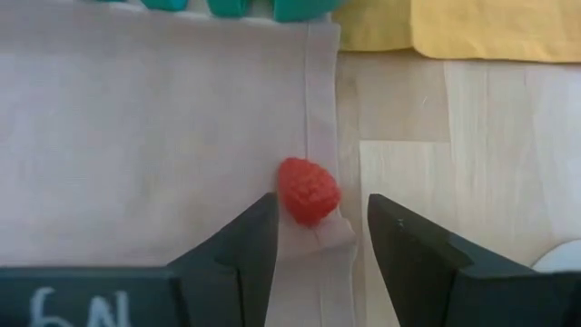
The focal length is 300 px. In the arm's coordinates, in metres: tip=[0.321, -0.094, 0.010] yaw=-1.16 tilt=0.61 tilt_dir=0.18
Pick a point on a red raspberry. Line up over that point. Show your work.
Red raspberry: at (308, 192)
Where the gripper would land: (315, 214)
Error right in the picture: about -0.003 m
Error up in the picture: about 0.009 m
Picture right, in the arm's axes = (cos(yaw), sin(yaw)) = (cos(-1.16), sin(-1.16)) = (0.399, -0.917)
Picture up, in the arm's axes = (-sin(yaw), cos(yaw)) = (0.917, 0.399)
Move = error right * picture right + error up * picture up = -0.003 * (0.399, -0.917) + 0.009 * (0.917, 0.399) = (0.007, 0.006) m
New position = tip + move = (0.321, -0.094) + (0.007, 0.006) = (0.328, -0.088) m
Length of the move = sqrt(0.007^2 + 0.006^2) = 0.009 m
Lined up already (within 0.02 m)? 0.009 < 0.02, so yes
